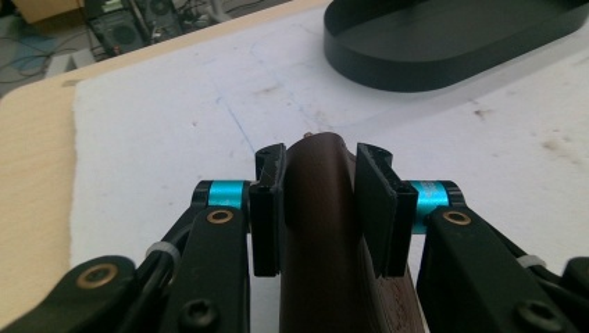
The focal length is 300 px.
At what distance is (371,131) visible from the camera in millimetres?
235

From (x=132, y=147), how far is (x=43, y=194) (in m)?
0.07

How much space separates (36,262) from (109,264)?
0.630ft

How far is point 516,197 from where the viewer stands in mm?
188

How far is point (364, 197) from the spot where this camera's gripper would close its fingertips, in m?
0.02

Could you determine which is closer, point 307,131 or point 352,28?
point 307,131

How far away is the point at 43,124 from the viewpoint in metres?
0.29

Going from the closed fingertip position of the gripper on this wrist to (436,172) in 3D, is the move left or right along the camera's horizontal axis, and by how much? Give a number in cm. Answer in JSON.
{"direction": "right", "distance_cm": 8.8}

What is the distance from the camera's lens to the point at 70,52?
1.64 metres

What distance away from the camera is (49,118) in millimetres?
290

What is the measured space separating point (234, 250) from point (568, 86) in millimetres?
313

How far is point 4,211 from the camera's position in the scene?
0.732 feet

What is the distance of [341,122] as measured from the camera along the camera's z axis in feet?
0.80

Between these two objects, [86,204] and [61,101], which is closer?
[86,204]

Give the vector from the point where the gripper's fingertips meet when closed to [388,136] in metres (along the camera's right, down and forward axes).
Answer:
(0.062, -0.030, 0.116)

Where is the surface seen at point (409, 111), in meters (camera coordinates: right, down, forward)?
(0.093, -0.045, 0.245)

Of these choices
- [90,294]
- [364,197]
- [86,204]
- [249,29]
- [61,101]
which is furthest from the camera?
[249,29]

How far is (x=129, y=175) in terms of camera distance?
22.9 cm

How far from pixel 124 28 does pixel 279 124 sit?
126.2 cm

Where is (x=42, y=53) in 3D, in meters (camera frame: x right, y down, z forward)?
(-1.421, -0.638, 1.684)

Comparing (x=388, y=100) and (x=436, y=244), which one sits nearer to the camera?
(x=436, y=244)

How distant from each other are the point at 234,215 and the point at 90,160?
0.23 m

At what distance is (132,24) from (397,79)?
1.30 meters

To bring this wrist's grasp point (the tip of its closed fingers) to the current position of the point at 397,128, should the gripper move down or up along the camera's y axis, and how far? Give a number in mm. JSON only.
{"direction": "up", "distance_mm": 37}

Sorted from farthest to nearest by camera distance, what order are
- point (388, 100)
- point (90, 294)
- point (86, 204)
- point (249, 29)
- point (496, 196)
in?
point (249, 29) → point (388, 100) → point (86, 204) → point (496, 196) → point (90, 294)

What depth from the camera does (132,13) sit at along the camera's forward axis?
1220 mm

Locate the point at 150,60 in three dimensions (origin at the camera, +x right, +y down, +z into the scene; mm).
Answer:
(-161, -119, 335)
